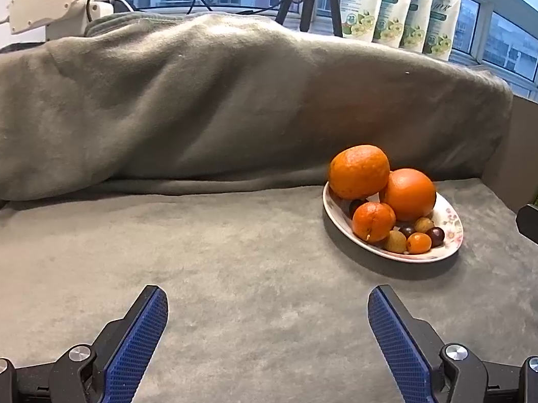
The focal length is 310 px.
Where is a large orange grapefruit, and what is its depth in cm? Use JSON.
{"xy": [360, 169], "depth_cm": 32.2}
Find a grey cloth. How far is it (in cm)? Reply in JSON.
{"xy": [207, 103], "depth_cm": 33.1}
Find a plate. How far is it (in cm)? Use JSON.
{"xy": [445, 215], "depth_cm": 35.6}
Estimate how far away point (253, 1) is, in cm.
95.1
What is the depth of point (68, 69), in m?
0.27
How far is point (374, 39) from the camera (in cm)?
51.8
